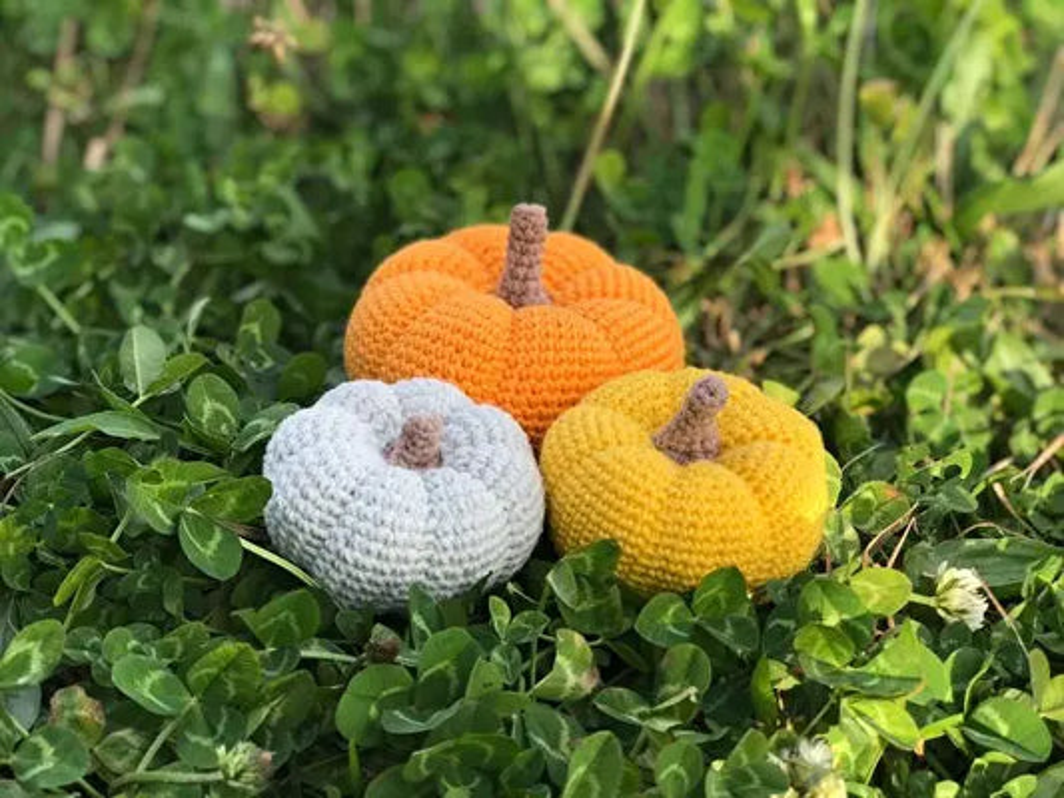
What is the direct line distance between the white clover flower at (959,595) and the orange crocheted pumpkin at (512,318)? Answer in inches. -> 6.0 in
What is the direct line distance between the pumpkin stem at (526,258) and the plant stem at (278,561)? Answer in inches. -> 4.9 in
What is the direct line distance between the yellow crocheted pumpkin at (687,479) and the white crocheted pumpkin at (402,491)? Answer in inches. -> 3.1 in
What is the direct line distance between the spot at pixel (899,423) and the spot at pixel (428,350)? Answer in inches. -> 7.5 in
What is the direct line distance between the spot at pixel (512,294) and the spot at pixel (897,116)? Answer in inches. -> 10.4 in
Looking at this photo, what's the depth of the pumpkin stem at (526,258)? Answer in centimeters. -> 67.6 cm
